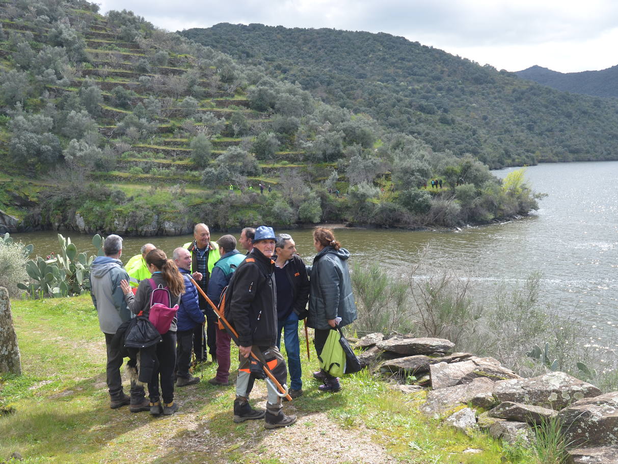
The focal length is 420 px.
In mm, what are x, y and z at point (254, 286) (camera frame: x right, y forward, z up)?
(-587, 4516, -587)

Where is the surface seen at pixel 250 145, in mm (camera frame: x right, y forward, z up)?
(-6468, 46691, 9651)

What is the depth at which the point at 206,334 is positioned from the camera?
707cm

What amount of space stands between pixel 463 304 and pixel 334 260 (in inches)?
359

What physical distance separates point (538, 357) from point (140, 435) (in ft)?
30.6

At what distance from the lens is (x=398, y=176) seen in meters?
42.4

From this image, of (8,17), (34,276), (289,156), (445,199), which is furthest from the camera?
(8,17)

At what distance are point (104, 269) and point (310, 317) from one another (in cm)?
265

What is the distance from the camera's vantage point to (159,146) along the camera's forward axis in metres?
46.0

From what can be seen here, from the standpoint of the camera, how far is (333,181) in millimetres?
43755

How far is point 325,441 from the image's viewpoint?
449 centimetres

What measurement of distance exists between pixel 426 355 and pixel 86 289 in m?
12.3

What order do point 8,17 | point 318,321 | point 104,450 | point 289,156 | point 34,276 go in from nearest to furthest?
point 104,450
point 318,321
point 34,276
point 289,156
point 8,17

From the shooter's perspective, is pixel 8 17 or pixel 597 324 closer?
pixel 597 324

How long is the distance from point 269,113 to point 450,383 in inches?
2081

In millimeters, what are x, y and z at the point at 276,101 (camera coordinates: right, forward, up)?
(-4367, 56121, 17339)

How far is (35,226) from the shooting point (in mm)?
37723

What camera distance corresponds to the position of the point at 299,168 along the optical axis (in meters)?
45.7

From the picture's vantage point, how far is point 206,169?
138 feet

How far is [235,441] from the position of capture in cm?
448

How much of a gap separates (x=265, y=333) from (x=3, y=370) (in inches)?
182

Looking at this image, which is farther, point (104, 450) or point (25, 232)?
point (25, 232)
